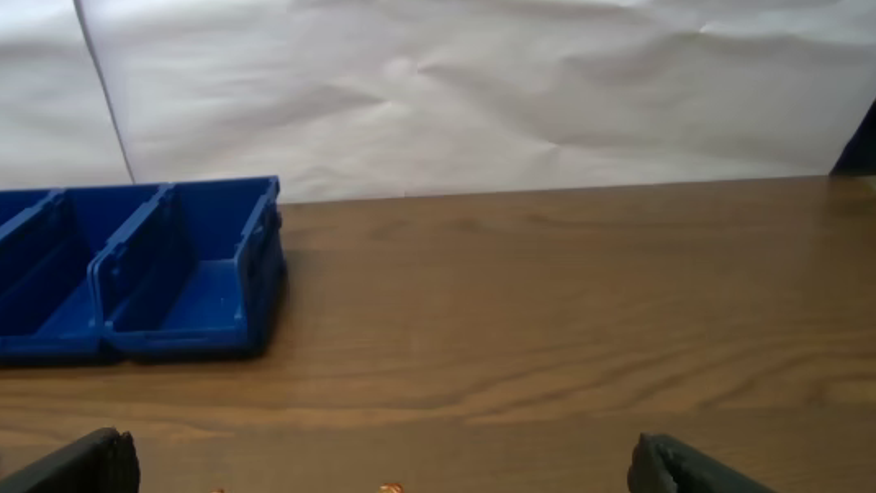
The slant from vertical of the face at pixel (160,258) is 3°.
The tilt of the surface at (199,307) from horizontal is 1°.
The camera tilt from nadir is 62°.
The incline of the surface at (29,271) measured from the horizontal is 89°.
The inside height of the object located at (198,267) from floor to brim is 79 millimeters.
